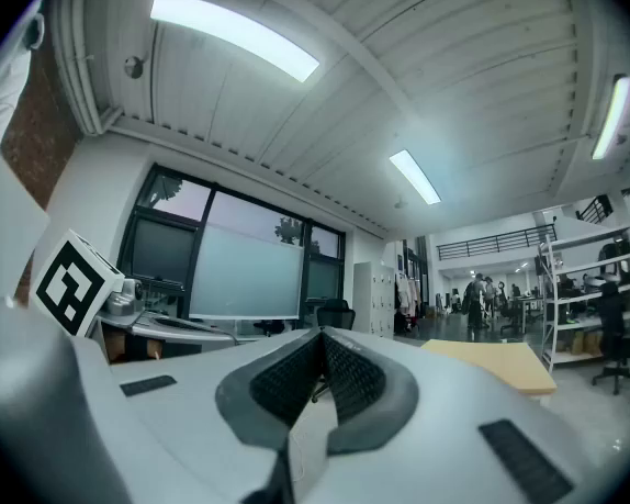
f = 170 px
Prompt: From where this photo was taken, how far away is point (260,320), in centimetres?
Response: Roughly 227.9 centimetres.

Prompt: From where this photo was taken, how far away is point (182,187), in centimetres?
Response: Roughly 180.4 centimetres.

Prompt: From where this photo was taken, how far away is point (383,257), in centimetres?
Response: Roughly 388.0 centimetres.

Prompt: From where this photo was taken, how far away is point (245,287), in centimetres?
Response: Roughly 220.0 centimetres.

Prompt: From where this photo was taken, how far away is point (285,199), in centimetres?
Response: Roughly 243.6 centimetres.

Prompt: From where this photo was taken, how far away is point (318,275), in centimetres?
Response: Roughly 301.1 centimetres.

